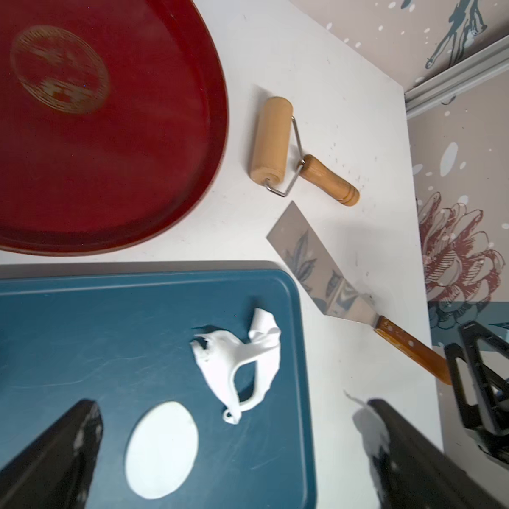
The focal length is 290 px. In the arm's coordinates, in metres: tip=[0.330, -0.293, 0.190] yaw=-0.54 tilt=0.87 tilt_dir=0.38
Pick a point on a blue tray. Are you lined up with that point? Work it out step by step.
Blue tray: at (60, 340)
Going straight down, the gripper lands at: (112, 348)
Gap right in the image: about -0.037 m
Gap up in the image: about 0.008 m
Image right, in the arm's axes = (cos(yaw), sin(yaw)) = (cos(-0.54), sin(-0.54)) = (0.858, -0.514)
Image up, in the arm's axes = (-sin(yaw), cos(yaw)) = (0.514, 0.858)
Move = gap right * image right + gap up * image up = -0.037 * (0.858, -0.514) + 0.008 * (0.514, 0.858) = (-0.028, 0.026) m
Target = tip + move = (0.330, -0.293) + (-0.028, 0.026) = (0.302, -0.267) m
Length of the move = sqrt((-0.028)^2 + 0.026^2) = 0.038 m
Lined up (within 0.02 m)? 0.038 >= 0.02, so no
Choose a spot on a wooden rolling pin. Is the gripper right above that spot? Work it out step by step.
Wooden rolling pin: at (272, 140)
Going straight down, the gripper lands at: (112, 348)
Gap right in the image: about 0.150 m
Gap up in the image: about 0.205 m
Image right, in the arm's axes = (cos(yaw), sin(yaw)) = (cos(-0.54), sin(-0.54)) = (0.858, -0.514)
Image up, in the arm's axes = (-sin(yaw), cos(yaw)) = (0.514, 0.858)
Move = gap right * image right + gap up * image up = 0.150 * (0.858, -0.514) + 0.205 * (0.514, 0.858) = (0.234, 0.099) m
Target = tip + move = (0.330, -0.293) + (0.234, 0.099) = (0.564, -0.194) m
Length of the move = sqrt(0.234^2 + 0.099^2) = 0.254 m
Lined up (within 0.02 m)? 0.254 >= 0.02, so no
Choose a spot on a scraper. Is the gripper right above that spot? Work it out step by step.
Scraper: at (295, 241)
Going straight down, the gripper lands at: (112, 348)
Gap right in the image: about 0.218 m
Gap up in the image: about 0.109 m
Image right, in the arm's axes = (cos(yaw), sin(yaw)) = (cos(-0.54), sin(-0.54)) = (0.858, -0.514)
Image up, in the arm's axes = (-sin(yaw), cos(yaw)) = (0.514, 0.858)
Move = gap right * image right + gap up * image up = 0.218 * (0.858, -0.514) + 0.109 * (0.514, 0.858) = (0.243, -0.019) m
Target = tip + move = (0.330, -0.293) + (0.243, -0.019) = (0.573, -0.312) m
Length of the move = sqrt(0.243^2 + (-0.019)^2) = 0.244 m
Lined up (within 0.02 m)? 0.244 >= 0.02, so no
